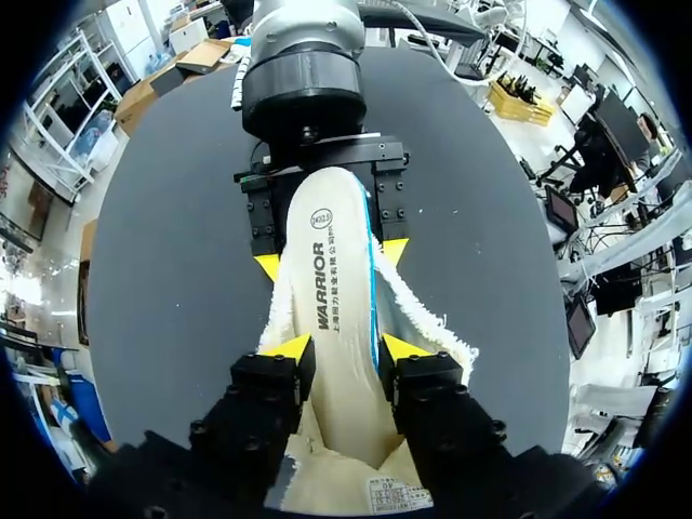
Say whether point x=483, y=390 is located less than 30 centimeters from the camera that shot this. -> Yes
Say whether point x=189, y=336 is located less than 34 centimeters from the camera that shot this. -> Yes
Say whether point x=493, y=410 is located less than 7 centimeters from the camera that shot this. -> No
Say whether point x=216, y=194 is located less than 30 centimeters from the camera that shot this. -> Yes
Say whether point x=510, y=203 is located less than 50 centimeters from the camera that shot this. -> Yes
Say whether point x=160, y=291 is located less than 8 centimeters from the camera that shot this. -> No
